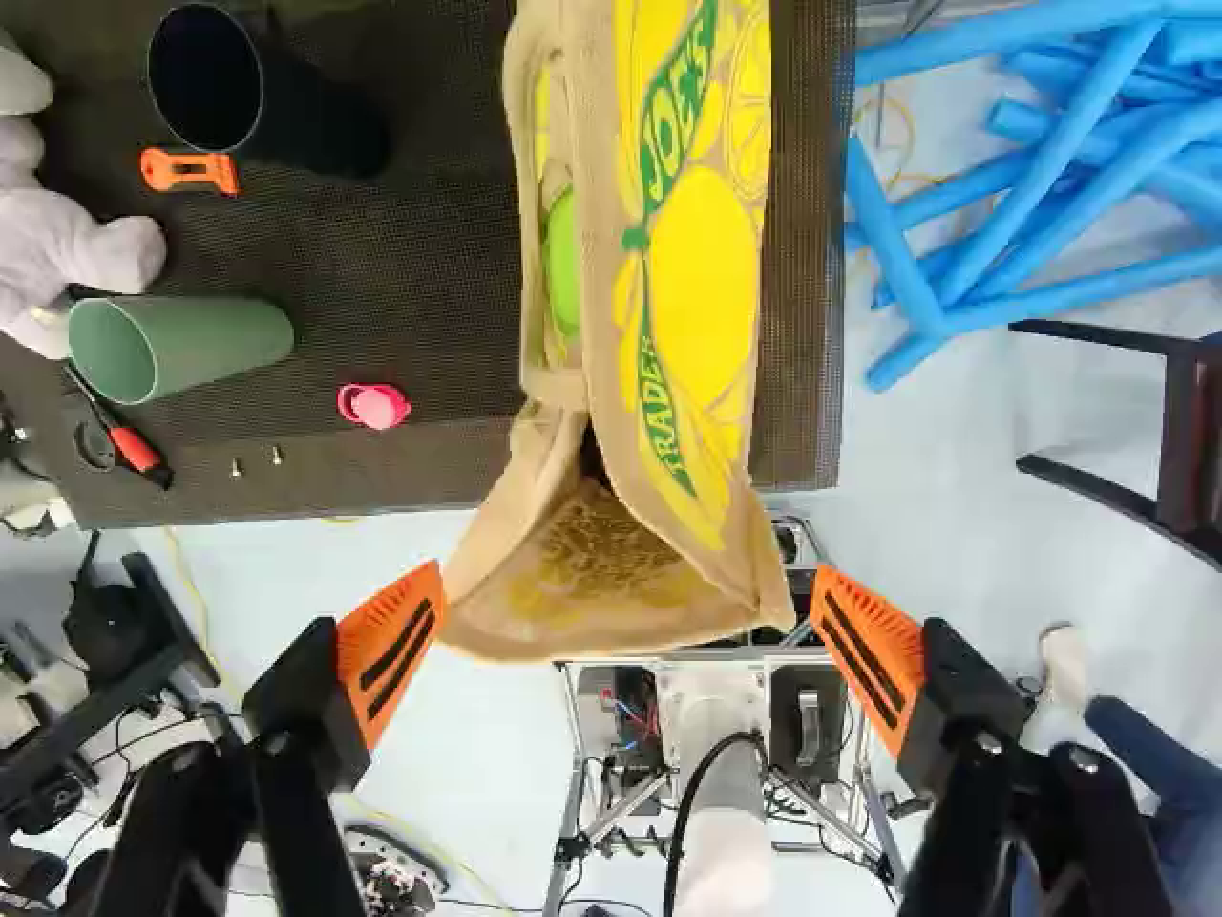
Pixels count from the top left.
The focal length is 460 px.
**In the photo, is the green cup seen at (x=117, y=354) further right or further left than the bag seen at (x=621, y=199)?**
left

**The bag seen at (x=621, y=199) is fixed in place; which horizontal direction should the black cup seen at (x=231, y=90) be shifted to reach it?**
right

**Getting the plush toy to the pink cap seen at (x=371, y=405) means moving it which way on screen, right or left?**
right

